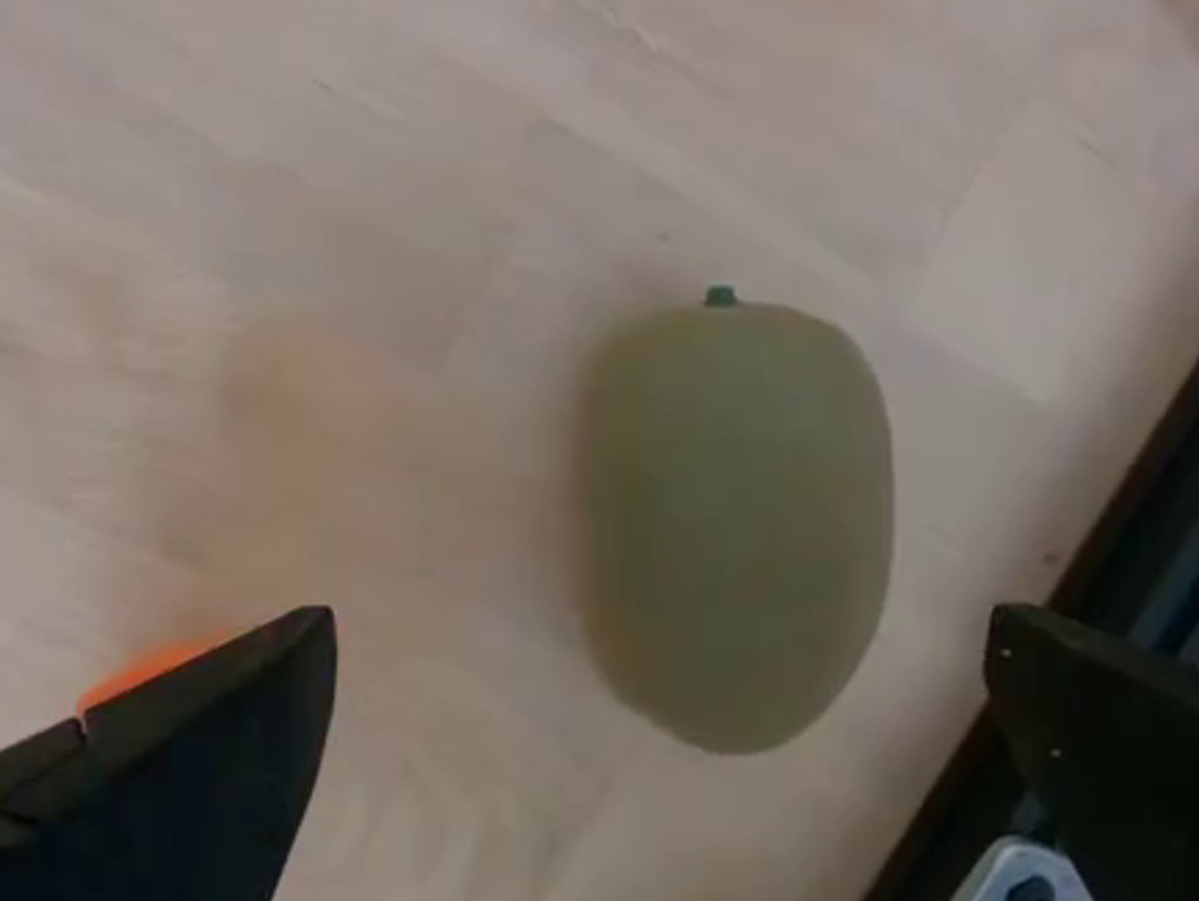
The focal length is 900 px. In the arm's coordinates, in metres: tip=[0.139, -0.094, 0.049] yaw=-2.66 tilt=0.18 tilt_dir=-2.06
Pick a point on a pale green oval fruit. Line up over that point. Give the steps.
Pale green oval fruit: at (739, 473)
Where the gripper would land: (604, 544)
Offset right in the image: about 0.020 m
Offset up in the image: about 0.013 m
Image right, in the arm's axes = (cos(yaw), sin(yaw)) = (cos(-2.66), sin(-2.66)) = (-0.886, -0.463)
Image up, in the arm's axes = (-sin(yaw), cos(yaw)) = (0.463, -0.886)
Move = offset right * image right + offset up * image up = 0.020 * (-0.886, -0.463) + 0.013 * (0.463, -0.886) = (-0.012, -0.021) m
New position = tip + move = (0.139, -0.094) + (-0.012, -0.021) = (0.127, -0.115) m
Length of the move = sqrt((-0.012)^2 + (-0.021)^2) = 0.024 m
Lined up to begin with (within 0.02 m)? 0.024 >= 0.02, so no
